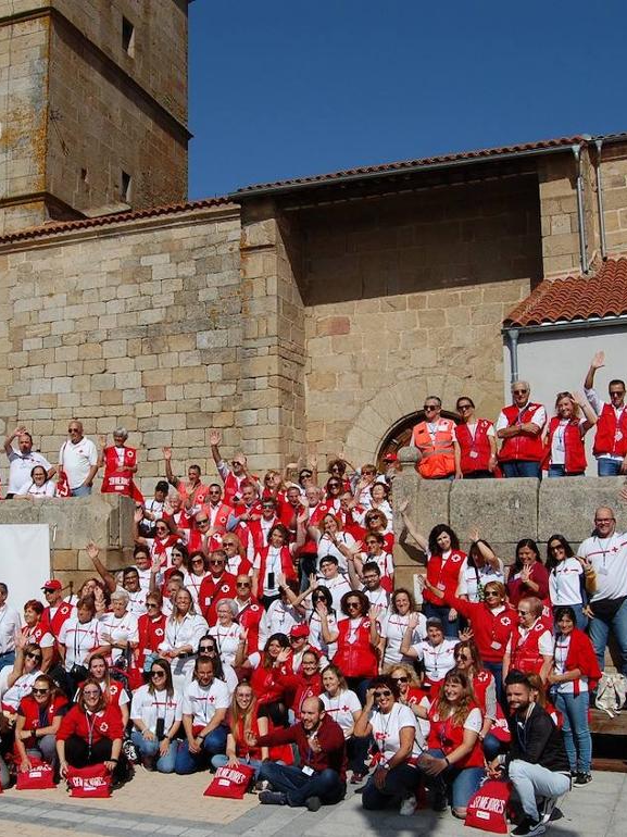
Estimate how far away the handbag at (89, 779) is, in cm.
755.9
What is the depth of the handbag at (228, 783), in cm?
746.9
